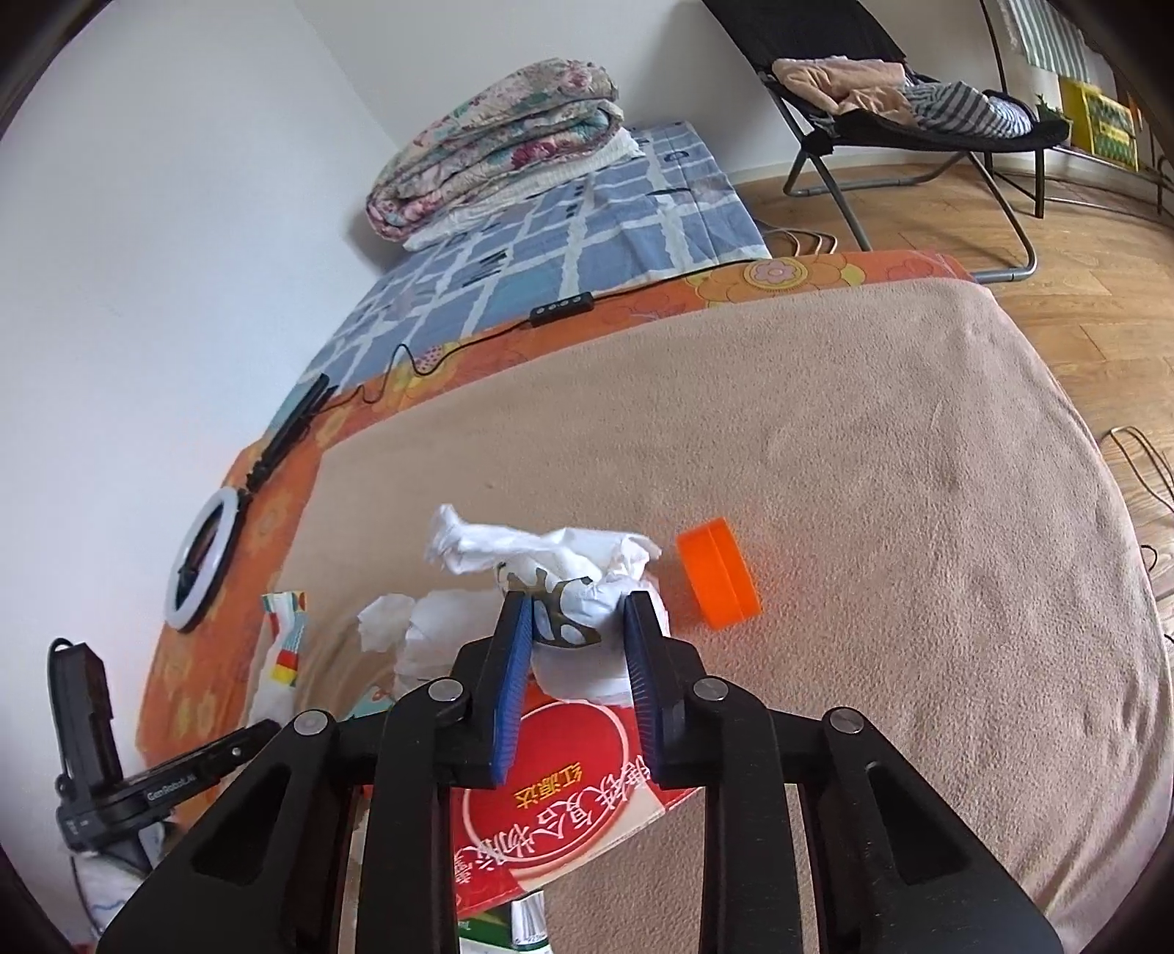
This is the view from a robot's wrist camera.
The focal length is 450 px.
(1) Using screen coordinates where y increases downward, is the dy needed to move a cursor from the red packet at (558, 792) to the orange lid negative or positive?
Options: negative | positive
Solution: negative
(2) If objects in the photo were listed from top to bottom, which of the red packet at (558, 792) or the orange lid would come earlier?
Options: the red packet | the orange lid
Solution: the orange lid
